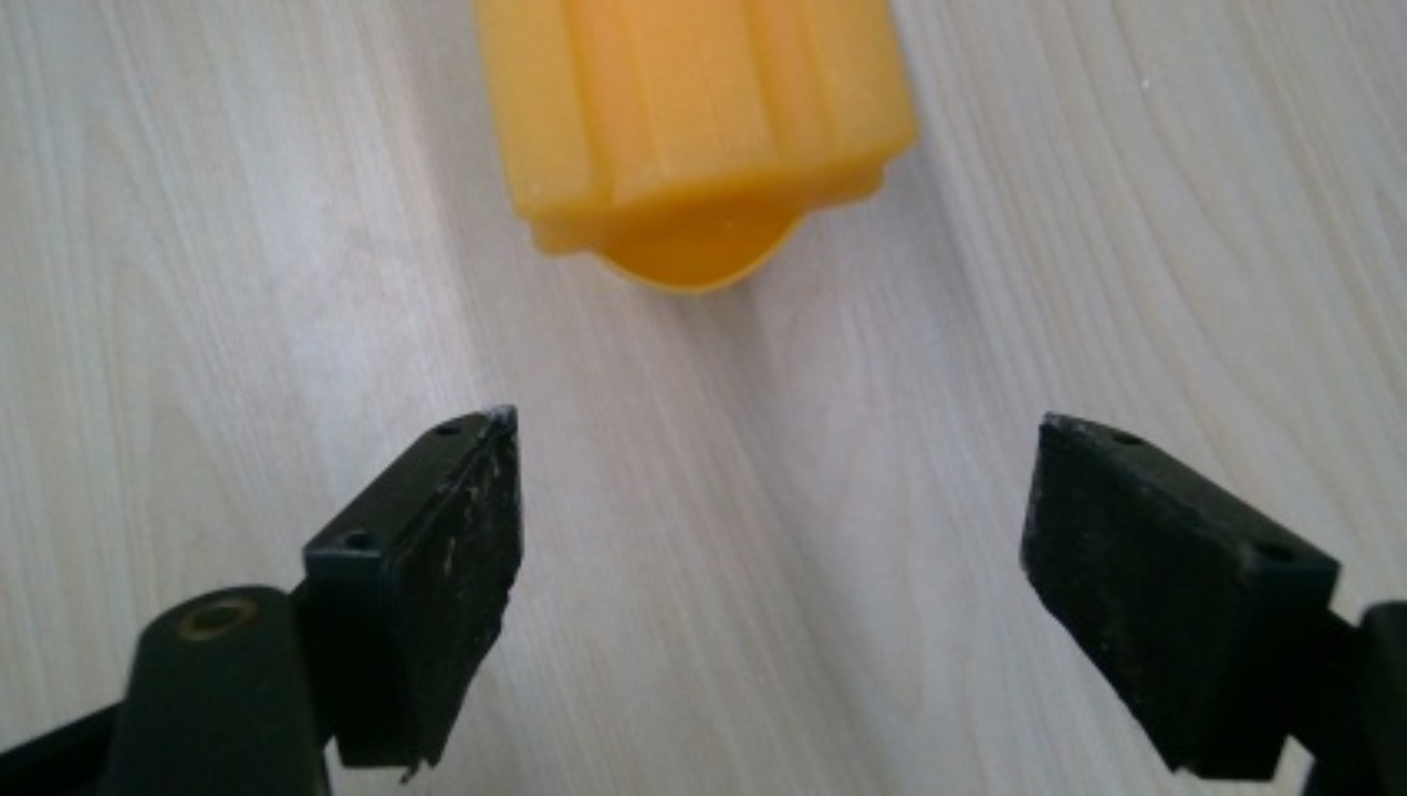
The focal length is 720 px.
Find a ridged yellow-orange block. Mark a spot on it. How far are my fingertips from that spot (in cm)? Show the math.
Where the fingertips would meet: pixel (759, 439), depth ~ 11.2 cm
Ridged yellow-orange block: pixel (701, 117), depth ~ 12.3 cm
Ahead = object depth - fingertip depth = 12.3 - 11.2 = 1.1 cm
Right of the fingertips ~ -0.9 cm
Down from the fingertips ~ -5.4 cm
Distance = sqrt(ahead**2 + right**2 + down**2) = sqrt(1.1**2 + (-0.9)**2 + (-5.4)**2) = 5.6 cm
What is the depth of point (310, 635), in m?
0.07
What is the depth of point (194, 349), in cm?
20.1
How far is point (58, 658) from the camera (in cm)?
19.2
